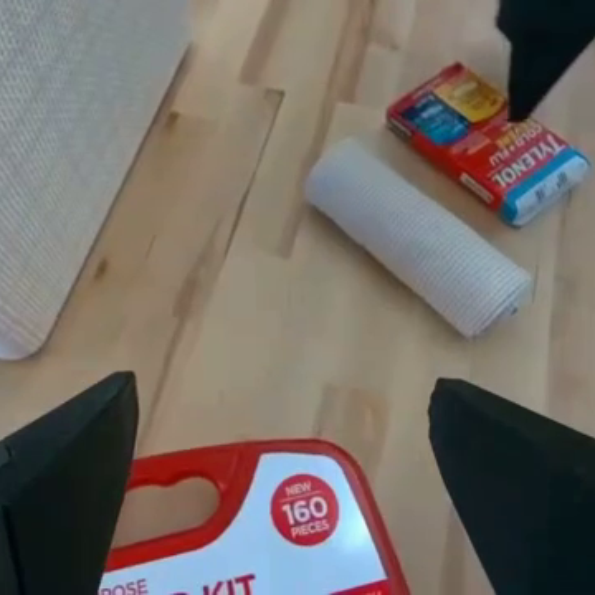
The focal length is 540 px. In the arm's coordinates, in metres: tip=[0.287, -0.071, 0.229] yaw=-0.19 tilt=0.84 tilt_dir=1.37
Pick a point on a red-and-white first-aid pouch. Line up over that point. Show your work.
Red-and-white first-aid pouch: at (293, 537)
Where the gripper would land: (253, 504)
Offset right in the picture ≈ 0.018 m
Offset up in the picture ≈ -0.015 m
Picture right, in the arm's axes = (cos(yaw), sin(yaw)) = (cos(-0.19), sin(-0.19)) = (0.982, -0.189)
Picture up, in the arm's axes = (-sin(yaw), cos(yaw)) = (0.189, 0.982)
Move = offset right * picture right + offset up * picture up = 0.018 * (0.982, -0.189) + (-0.015) * (0.189, 0.982) = (0.015, -0.018) m
New position = tip + move = (0.287, -0.071) + (0.015, -0.018) = (0.302, -0.089) m
Length of the move = sqrt(0.015^2 + (-0.018)^2) = 0.023 m
Already lined up (within 0.02 m)? 0.023 >= 0.02, so no
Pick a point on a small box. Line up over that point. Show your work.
Small box: at (511, 159)
Where the gripper would land: (253, 504)
Offset right in the picture ≈ 0.193 m
Offset up in the picture ≈ 0.241 m
Picture right, in the arm's axes = (cos(yaw), sin(yaw)) = (cos(-0.19), sin(-0.19)) = (0.982, -0.189)
Picture up, in the arm's axes = (-sin(yaw), cos(yaw)) = (0.189, 0.982)
Move = offset right * picture right + offset up * picture up = 0.193 * (0.982, -0.189) + 0.241 * (0.189, 0.982) = (0.235, 0.200) m
New position = tip + move = (0.287, -0.071) + (0.235, 0.200) = (0.522, 0.129) m
Length of the move = sqrt(0.235^2 + 0.200^2) = 0.309 m
Already lined up (within 0.02 m)? 0.309 >= 0.02, so no
